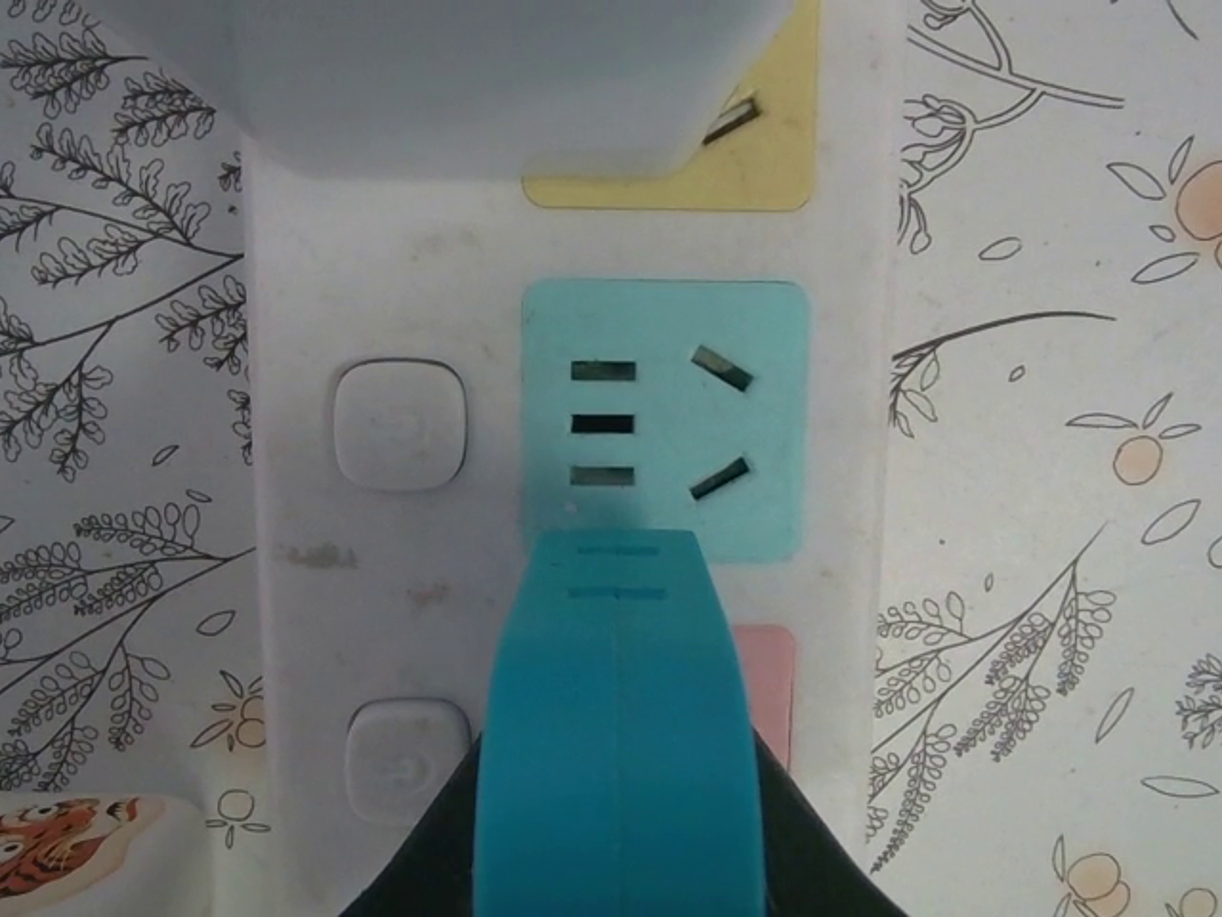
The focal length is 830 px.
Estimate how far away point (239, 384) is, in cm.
12.6
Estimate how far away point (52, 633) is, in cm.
12.9
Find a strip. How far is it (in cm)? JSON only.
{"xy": [293, 478], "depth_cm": 9.8}
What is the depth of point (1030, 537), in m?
0.135
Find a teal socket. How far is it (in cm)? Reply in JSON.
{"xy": [665, 421], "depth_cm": 9.9}
